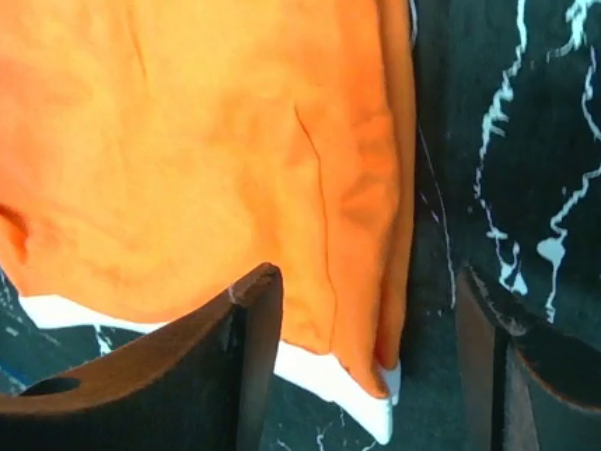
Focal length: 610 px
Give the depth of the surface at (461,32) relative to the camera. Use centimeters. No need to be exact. 14
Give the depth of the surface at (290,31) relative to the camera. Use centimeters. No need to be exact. 15
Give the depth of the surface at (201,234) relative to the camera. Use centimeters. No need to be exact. 21
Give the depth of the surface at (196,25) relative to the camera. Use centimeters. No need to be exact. 17
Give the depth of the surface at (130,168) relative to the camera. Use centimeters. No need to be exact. 22
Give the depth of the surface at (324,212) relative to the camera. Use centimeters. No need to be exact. 17
